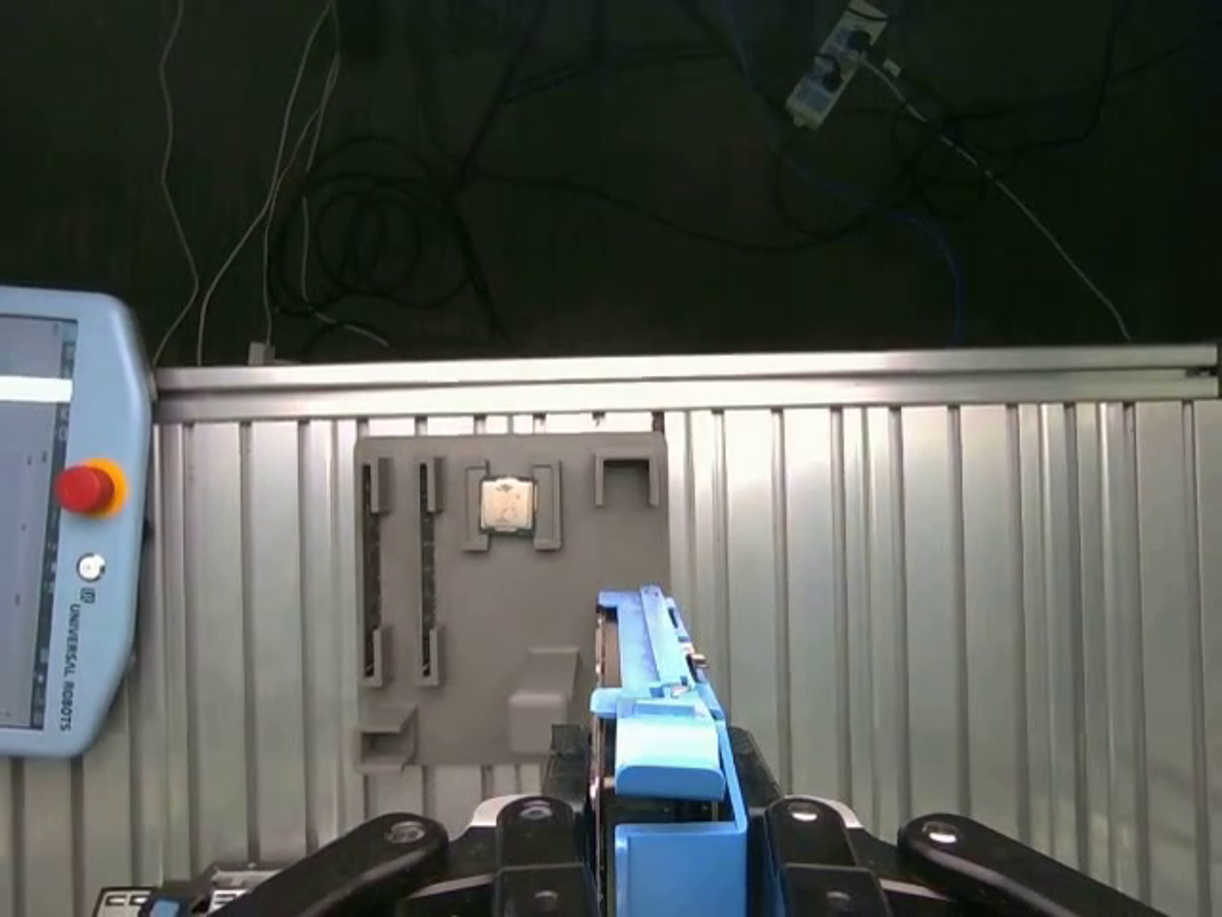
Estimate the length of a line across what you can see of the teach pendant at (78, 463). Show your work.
Real span ≈ 29.2 cm
Edges: (78, 291), (78, 755)
Apparent span = 755 − 291 = 464 px
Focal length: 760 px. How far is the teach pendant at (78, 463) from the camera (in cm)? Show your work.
Depth = focal length × real span ÷ apparent span = 760 × 29.2 ÷ 464 = 47.8 cm
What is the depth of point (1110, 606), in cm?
50.3
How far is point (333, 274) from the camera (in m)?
1.331
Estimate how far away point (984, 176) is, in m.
1.342
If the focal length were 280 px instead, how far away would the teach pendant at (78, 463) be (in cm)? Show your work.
Depth = focal length × real span ÷ apparent span = 280 × 29.2 ÷ 464 = 17.6 cm
